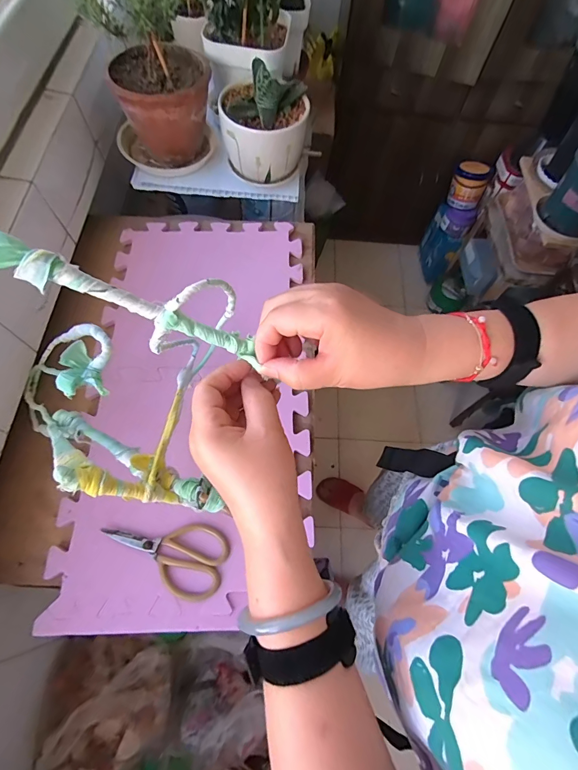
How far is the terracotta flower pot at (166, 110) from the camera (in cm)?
62.9
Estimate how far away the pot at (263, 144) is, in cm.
62.3
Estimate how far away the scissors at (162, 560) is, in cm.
43.3
